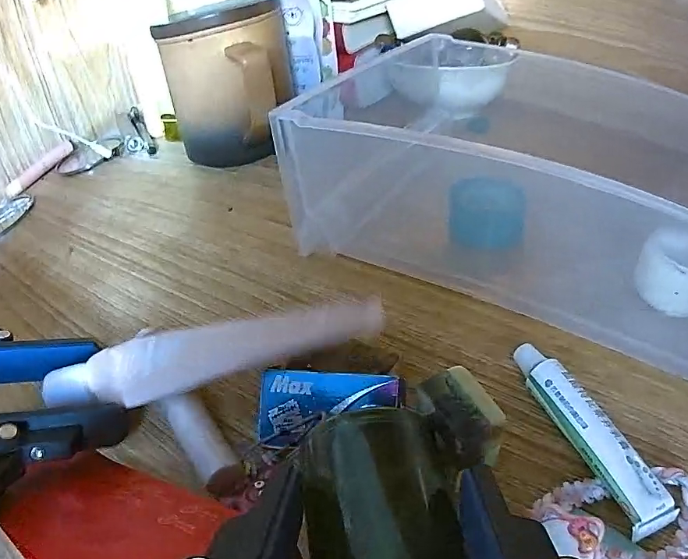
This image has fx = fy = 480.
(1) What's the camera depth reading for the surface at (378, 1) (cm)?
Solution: 32.5 cm
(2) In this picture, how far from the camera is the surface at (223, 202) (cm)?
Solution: 29.7 cm
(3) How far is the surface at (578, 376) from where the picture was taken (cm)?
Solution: 16.9 cm
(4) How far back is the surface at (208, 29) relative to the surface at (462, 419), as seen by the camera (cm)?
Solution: 13.8 cm
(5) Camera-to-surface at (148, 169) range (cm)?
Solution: 36.0 cm
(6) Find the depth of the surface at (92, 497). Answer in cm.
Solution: 12.3 cm
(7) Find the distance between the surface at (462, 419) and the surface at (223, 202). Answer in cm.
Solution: 22.3 cm
